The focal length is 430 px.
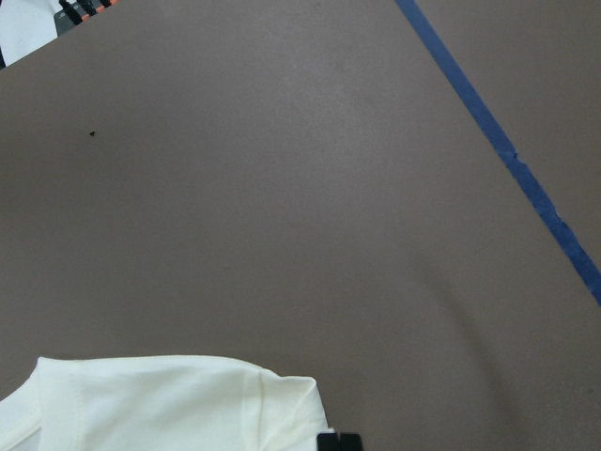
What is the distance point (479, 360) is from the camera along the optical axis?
0.232 metres

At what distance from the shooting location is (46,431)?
237 mm

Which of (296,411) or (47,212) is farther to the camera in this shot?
(47,212)

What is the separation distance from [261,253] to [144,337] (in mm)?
84

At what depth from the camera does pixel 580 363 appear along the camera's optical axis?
0.226 m

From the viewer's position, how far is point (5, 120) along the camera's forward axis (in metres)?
0.290

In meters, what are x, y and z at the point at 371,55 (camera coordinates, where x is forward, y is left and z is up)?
(0.271, -0.043, 0.105)

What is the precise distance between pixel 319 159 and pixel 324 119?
25mm

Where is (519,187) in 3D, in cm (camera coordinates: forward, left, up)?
(24.6, -12.4, 2.1)

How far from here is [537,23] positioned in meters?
0.263

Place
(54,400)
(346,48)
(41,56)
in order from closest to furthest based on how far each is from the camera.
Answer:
1. (54,400)
2. (346,48)
3. (41,56)

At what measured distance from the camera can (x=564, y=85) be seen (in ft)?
0.833

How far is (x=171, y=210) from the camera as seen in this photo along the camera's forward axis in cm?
26.6

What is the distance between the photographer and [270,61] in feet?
0.910

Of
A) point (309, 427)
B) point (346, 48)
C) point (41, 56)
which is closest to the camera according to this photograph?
point (309, 427)

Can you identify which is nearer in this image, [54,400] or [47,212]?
[54,400]

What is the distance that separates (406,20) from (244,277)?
0.189 meters

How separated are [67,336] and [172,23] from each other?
211 millimetres

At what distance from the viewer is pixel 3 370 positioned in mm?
258

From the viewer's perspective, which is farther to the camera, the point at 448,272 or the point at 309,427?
the point at 448,272

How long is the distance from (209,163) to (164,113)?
47 mm

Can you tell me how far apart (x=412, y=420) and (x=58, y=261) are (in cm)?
22.7

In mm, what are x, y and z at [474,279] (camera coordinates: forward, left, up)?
(240, -95, -31)
